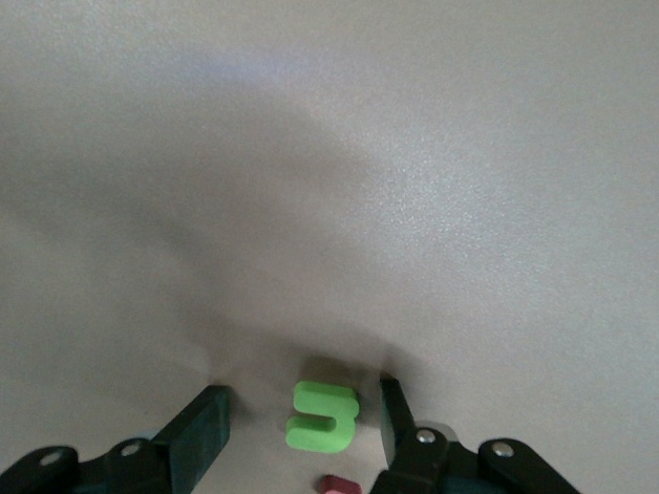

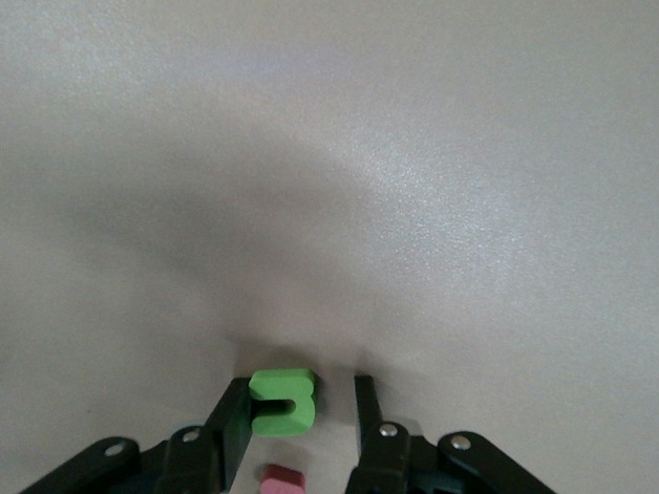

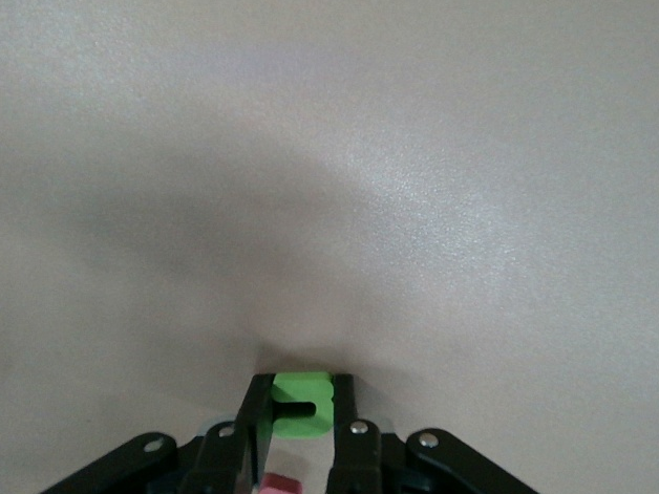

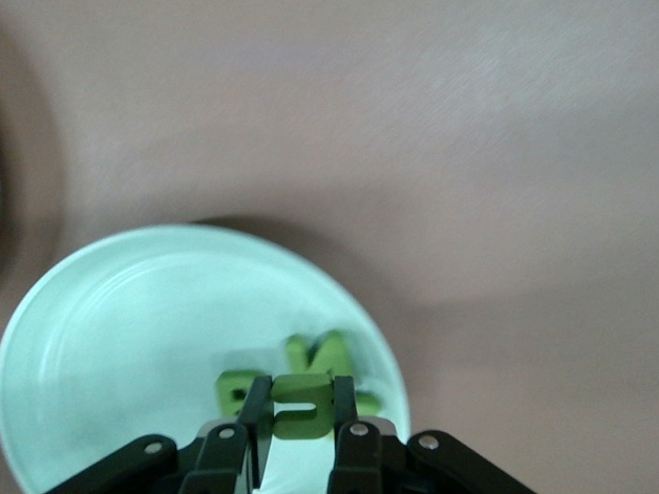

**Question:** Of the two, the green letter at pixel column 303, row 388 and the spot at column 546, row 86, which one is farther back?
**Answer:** the spot at column 546, row 86

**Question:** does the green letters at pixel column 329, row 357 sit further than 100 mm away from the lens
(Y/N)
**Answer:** Y

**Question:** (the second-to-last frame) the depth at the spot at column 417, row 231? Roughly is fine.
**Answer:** 151 mm

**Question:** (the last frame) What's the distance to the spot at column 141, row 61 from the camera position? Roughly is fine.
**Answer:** 184 mm

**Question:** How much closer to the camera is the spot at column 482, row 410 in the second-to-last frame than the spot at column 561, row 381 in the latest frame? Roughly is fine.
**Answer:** 50 mm

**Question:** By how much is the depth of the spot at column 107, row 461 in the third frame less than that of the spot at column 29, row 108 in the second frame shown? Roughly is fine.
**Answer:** 41 mm

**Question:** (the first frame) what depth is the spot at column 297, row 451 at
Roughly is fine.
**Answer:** 154 mm

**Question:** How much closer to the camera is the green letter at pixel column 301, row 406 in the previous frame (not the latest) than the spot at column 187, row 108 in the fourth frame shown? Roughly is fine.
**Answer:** 32 mm

